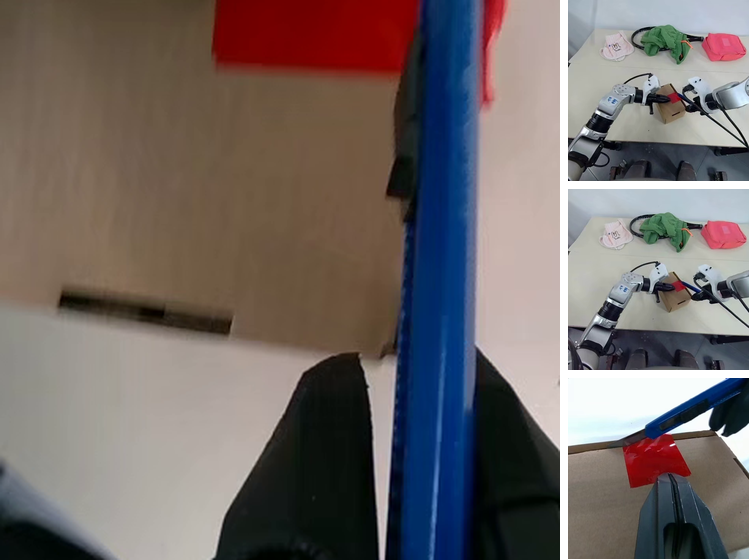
Can you tell if the blue cutter located at 439,221 is more than 0.1 m away from the camera? Format: JSON
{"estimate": false}
Can you tell if the spot at pixel 237,538 is more than 0.1 m away from the camera? Format: JSON
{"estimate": false}
Can you tell if the spot at pixel 190,30 is more than 0.2 m away from the camera? Format: JSON
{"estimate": false}
Can you tell if the spot at pixel 294,41 is more than 0.06 m away from the camera? Format: JSON
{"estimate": true}
Can you tell if the spot at pixel 101,15 is more than 0.3 m away from the camera? Format: JSON
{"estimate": false}
Can you tell if the spot at pixel 122,283 is more than 0.2 m away from the camera? Format: JSON
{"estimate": false}
If I drew a straight line from the spot at pixel 15,120 to the blue cutter located at 439,221, how long would it be? Report lengths in metres. Format: JSON
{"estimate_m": 0.102}
